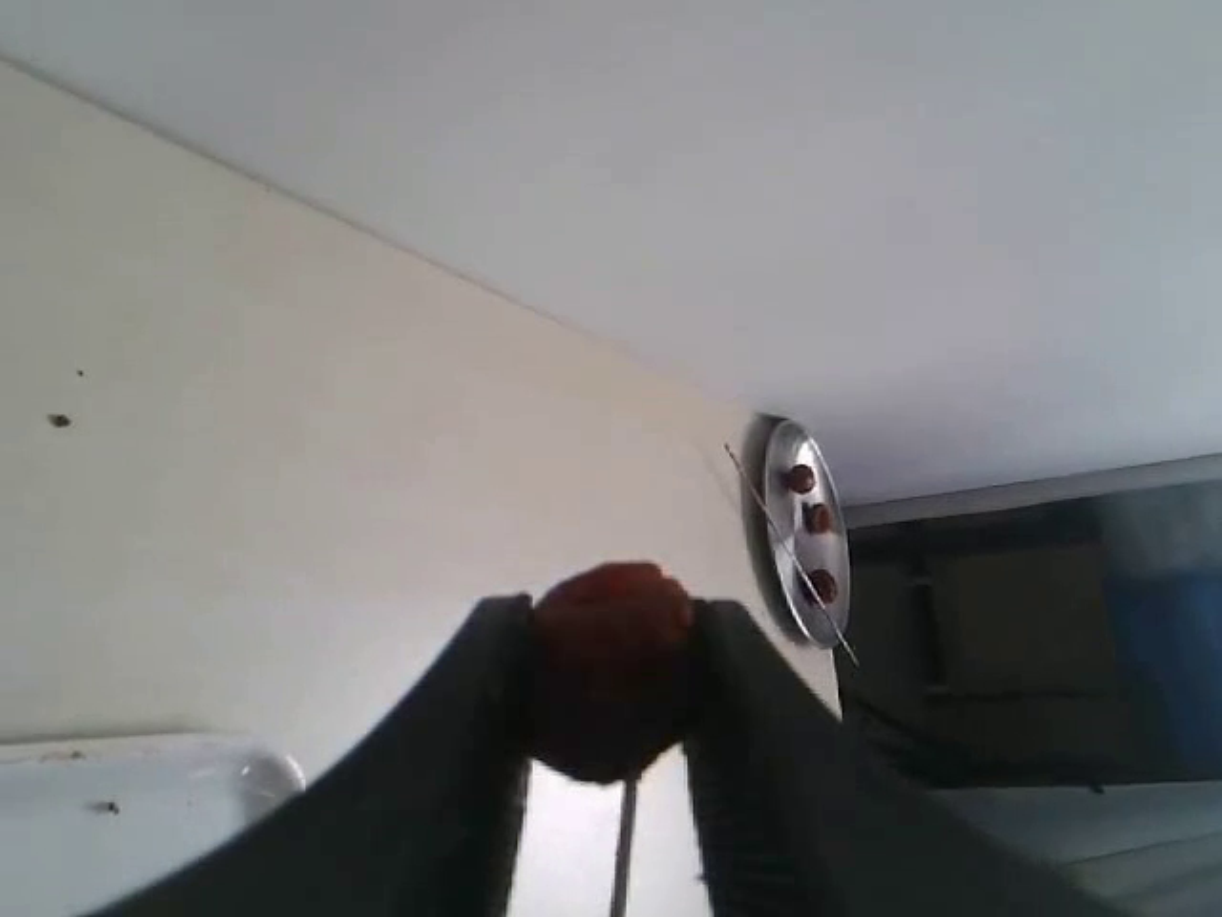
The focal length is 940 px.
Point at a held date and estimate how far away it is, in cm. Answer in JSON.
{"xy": [611, 669], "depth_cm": 10.4}
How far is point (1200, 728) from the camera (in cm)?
264.9
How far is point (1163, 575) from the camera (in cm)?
268.7
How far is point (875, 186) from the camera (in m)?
0.43
